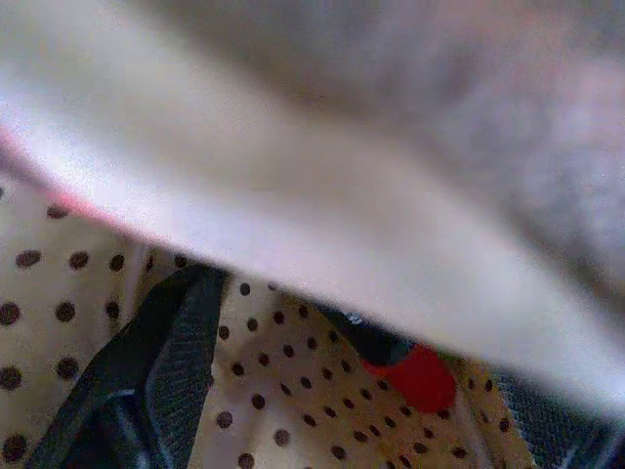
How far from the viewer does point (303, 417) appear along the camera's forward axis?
114 millimetres

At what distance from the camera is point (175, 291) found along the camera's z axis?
0.235ft

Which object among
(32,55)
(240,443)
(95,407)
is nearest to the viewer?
(95,407)

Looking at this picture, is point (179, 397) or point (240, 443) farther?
point (240, 443)

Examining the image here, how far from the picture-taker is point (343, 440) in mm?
117

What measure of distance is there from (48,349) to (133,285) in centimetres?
2.2

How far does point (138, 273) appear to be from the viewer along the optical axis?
90mm

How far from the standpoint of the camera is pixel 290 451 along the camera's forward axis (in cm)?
11.3

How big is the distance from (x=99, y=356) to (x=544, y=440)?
75 millimetres

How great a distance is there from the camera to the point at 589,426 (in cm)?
6.1

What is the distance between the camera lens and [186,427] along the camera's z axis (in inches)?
2.81

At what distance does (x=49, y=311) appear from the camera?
0.276 ft

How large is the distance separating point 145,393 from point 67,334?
0.041m

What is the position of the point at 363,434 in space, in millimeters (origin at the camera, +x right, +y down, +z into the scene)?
(17, 63, 120)

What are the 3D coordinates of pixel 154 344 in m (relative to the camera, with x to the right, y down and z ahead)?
(-0.025, 0.018, 0.062)

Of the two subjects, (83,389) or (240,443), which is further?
(240,443)
